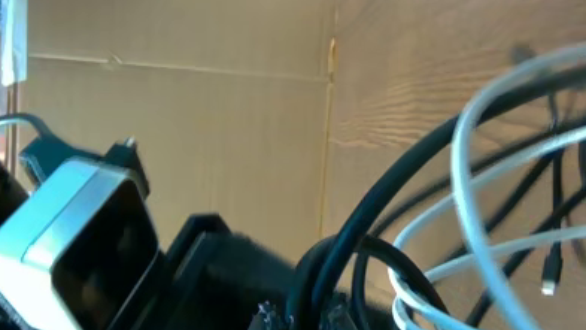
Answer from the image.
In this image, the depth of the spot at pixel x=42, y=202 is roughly 13 cm.
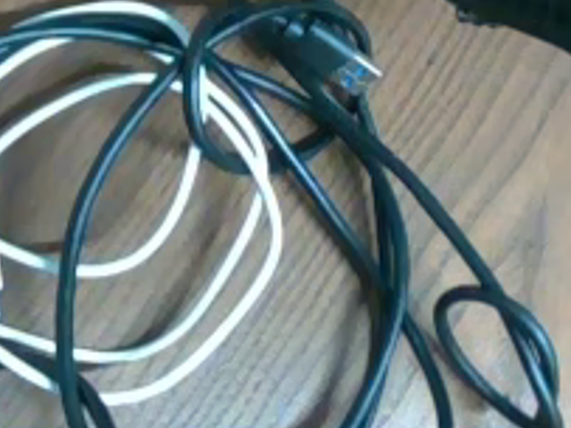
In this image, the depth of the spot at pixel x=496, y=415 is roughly 30 cm.
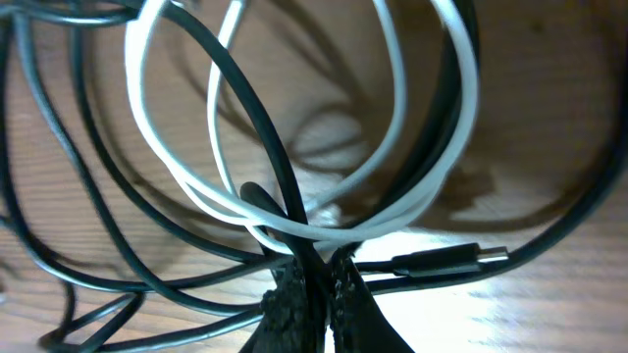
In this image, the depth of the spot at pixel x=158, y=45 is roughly 13 cm.
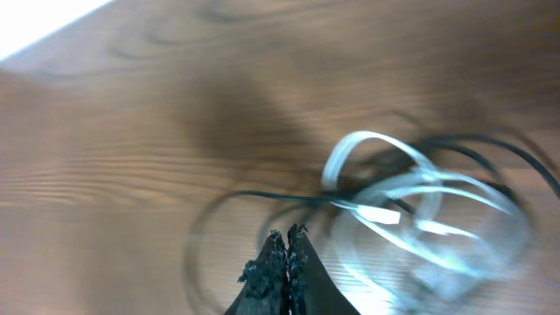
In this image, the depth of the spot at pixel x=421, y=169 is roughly 24 cm.
